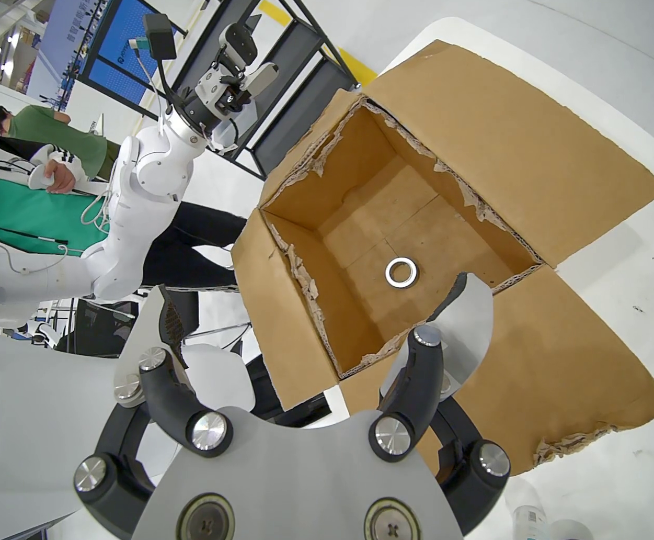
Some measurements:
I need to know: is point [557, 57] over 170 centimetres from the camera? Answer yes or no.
No.
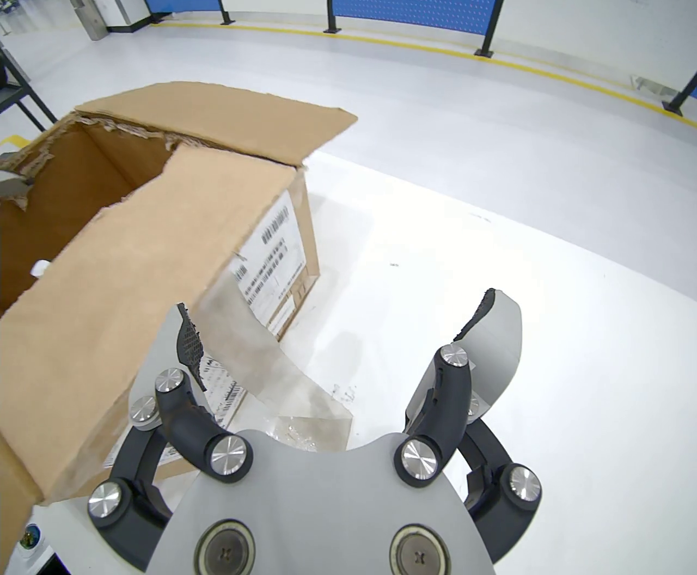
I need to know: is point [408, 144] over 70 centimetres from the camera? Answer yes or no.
Yes.
